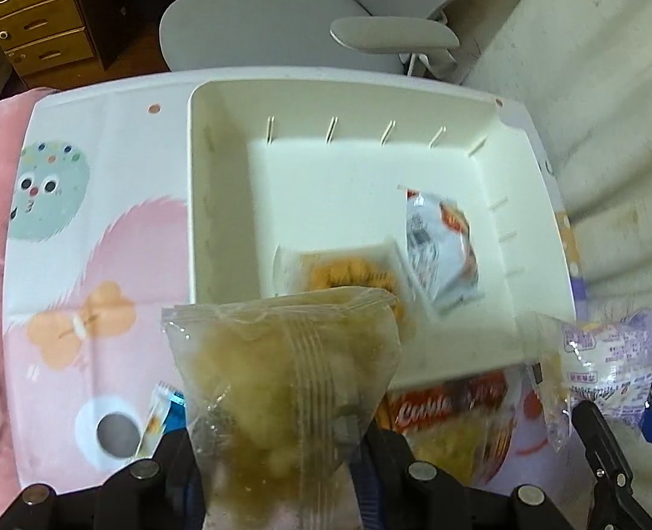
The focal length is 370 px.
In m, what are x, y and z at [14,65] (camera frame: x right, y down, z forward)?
(-1.042, -0.761, 0.820)

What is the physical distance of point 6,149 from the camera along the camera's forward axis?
398 mm

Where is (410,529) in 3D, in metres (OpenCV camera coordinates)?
(0.020, 0.053, 0.062)

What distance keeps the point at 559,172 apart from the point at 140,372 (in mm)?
567

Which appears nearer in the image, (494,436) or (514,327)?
(494,436)

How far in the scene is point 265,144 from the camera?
0.35m

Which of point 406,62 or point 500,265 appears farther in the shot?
point 406,62

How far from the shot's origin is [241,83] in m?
0.27

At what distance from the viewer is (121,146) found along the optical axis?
32.1 centimetres

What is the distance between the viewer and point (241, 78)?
265mm

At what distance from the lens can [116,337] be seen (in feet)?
0.90

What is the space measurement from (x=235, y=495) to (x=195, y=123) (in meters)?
0.25

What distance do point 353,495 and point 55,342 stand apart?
0.30 m

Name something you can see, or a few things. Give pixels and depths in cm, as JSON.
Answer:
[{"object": "white-and-red packet", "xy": [440, 244], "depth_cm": 30.6}, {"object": "orange cake packet", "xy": [342, 274], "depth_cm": 28.6}, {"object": "cartoon cloth", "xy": [80, 236], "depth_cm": 29.0}]

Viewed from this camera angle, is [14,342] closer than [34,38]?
Yes

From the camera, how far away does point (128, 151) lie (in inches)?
12.63

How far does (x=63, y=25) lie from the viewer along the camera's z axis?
0.78 metres

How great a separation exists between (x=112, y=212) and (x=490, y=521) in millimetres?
352
